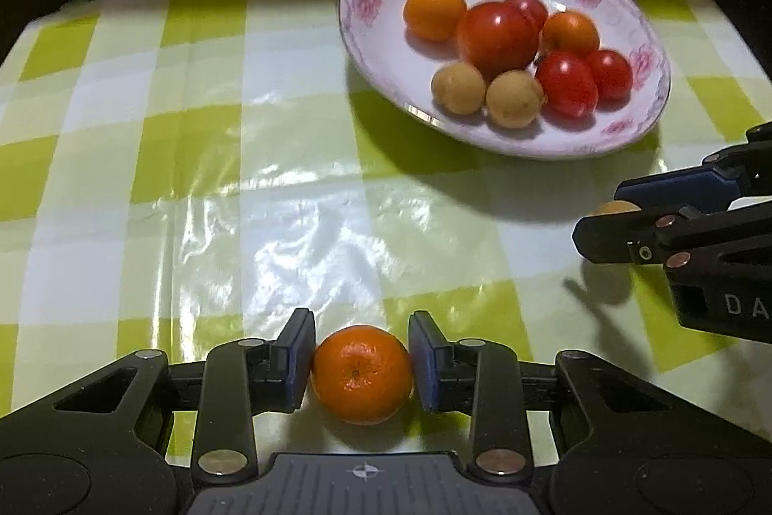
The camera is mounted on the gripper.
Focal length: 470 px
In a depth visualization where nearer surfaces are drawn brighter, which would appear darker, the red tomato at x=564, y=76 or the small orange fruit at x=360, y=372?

The red tomato

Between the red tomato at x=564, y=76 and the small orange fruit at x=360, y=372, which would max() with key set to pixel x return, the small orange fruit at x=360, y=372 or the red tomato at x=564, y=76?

The red tomato

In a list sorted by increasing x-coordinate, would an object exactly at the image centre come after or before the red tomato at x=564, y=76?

Before

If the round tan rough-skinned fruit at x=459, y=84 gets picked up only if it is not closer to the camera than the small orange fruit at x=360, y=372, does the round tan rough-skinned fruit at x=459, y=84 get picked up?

Yes

